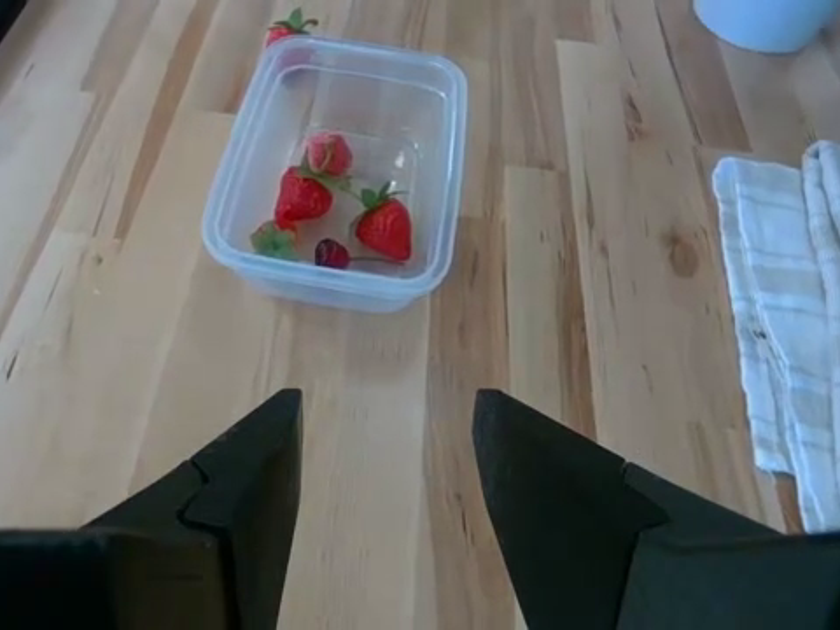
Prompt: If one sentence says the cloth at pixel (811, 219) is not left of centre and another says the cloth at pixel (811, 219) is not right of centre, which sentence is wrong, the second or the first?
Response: the second

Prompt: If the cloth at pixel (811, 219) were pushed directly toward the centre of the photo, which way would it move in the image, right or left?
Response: left

